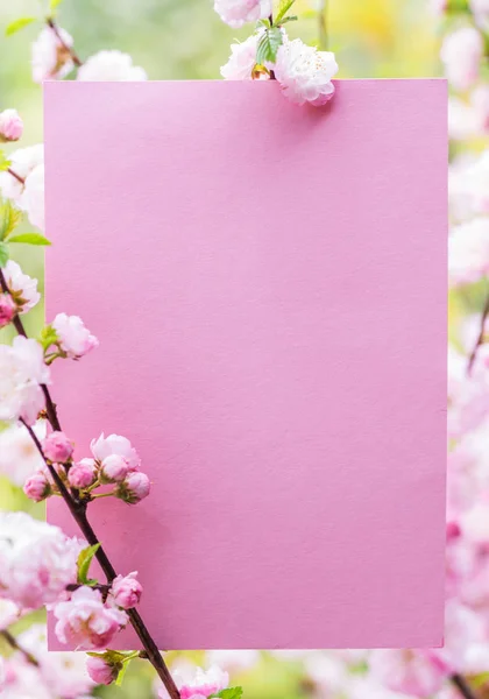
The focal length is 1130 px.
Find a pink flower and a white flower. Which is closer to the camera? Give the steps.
Pink flower: pixel (87, 620), depth ≈ 39.8 cm
White flower: pixel (110, 68), depth ≈ 47.5 cm
Compare the depths: 39.8 < 47.5
Closer: pink flower
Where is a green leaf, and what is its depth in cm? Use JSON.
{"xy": [29, 239], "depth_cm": 40.1}
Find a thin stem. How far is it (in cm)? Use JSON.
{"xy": [110, 572], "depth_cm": 42.1}
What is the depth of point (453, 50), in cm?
54.9
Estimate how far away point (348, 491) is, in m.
0.435
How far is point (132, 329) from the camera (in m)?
0.435
